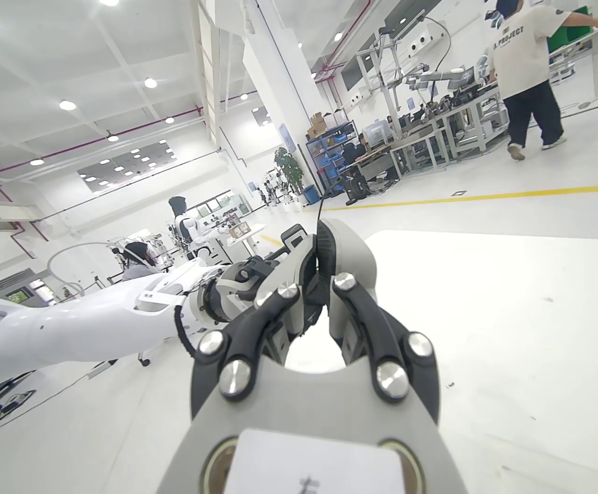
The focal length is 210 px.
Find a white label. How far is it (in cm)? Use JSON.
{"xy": [268, 462], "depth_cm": 4.3}
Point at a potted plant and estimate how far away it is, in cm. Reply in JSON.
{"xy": [287, 163], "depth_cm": 526.6}
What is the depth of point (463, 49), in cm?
395.8
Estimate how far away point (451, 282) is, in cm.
43.4
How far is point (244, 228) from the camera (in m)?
3.02
